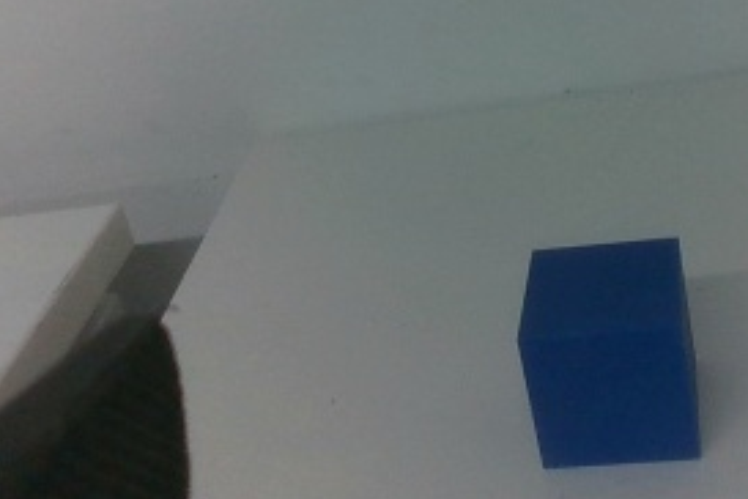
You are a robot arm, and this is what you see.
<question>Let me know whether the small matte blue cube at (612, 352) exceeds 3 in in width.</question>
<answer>No.</answer>
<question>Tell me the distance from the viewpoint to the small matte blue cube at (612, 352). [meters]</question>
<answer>0.37</answer>
